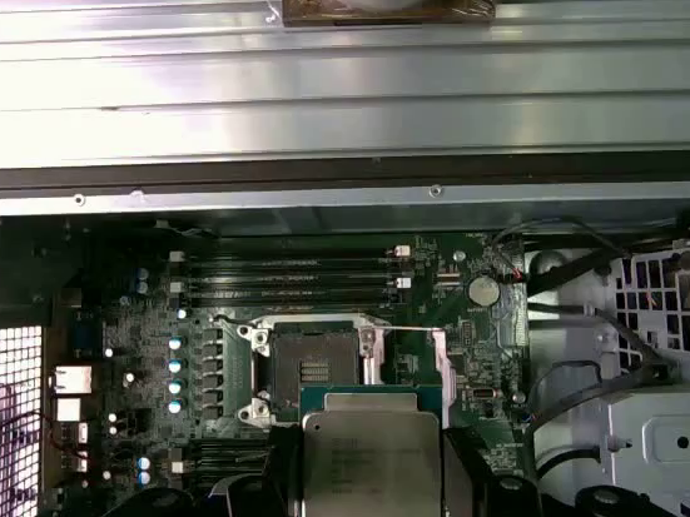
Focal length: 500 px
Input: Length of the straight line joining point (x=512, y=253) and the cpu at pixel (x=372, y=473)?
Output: 218 millimeters
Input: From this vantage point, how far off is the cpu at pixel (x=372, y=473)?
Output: 155 millimeters
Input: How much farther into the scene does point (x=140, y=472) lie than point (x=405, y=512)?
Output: 169 millimeters
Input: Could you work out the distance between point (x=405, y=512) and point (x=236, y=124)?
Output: 300 millimeters
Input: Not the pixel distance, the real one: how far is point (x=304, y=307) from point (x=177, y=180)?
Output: 161 millimeters
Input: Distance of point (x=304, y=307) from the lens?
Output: 332 millimeters
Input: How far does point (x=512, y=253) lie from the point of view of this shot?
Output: 333 millimeters
